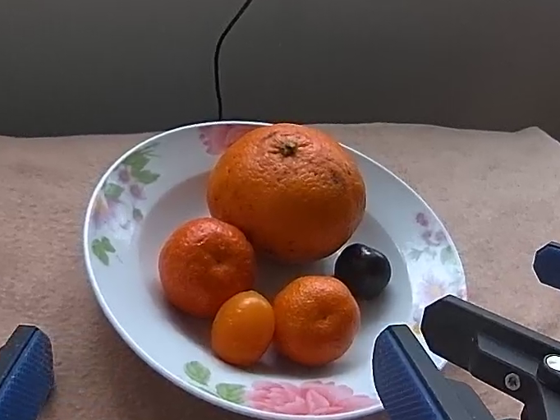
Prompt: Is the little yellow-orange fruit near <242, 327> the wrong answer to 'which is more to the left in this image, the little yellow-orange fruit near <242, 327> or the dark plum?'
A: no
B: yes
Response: A

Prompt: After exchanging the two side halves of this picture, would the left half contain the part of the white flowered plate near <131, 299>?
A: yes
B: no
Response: B

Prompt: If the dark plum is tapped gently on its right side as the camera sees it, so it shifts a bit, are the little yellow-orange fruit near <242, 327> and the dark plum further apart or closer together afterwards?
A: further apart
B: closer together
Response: B

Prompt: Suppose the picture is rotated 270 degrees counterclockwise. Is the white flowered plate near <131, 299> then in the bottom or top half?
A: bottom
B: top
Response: B

